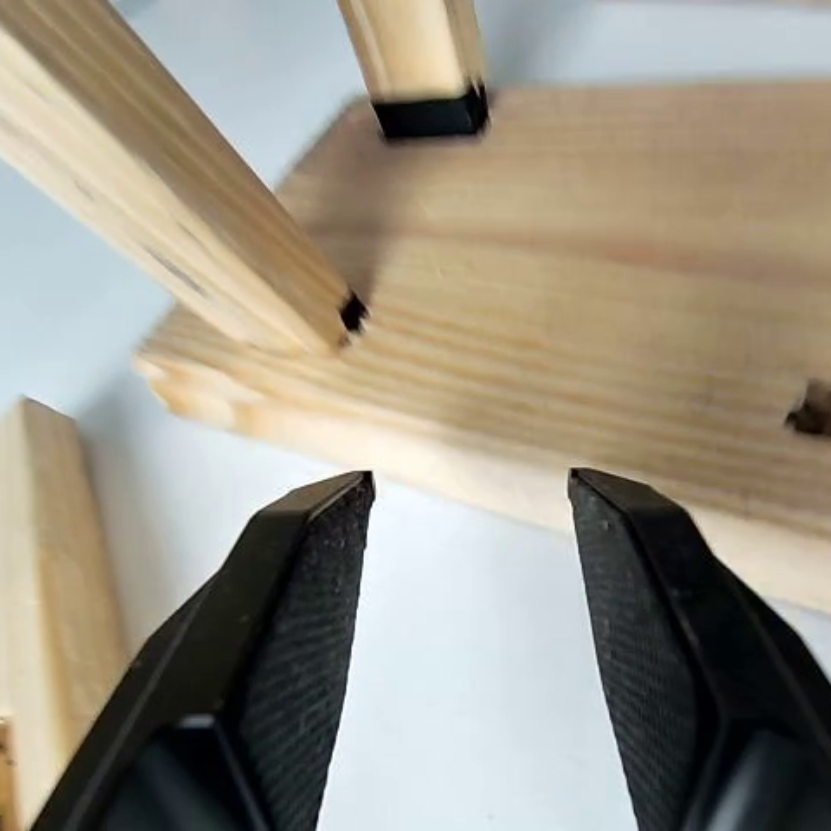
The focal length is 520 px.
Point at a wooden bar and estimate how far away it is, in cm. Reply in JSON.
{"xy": [52, 82], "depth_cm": 8.4}
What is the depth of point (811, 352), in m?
0.117
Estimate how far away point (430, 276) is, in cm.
15.9
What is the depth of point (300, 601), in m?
0.065
